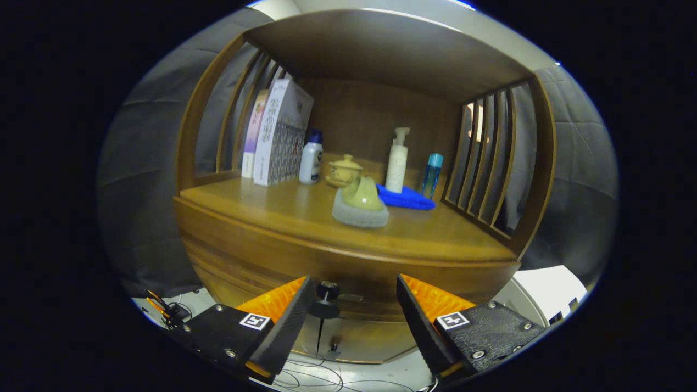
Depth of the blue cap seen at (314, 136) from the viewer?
369 mm.
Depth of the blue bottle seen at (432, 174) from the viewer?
397 mm.
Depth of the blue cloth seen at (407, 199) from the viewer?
347 mm.
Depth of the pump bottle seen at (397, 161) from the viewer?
411 mm.
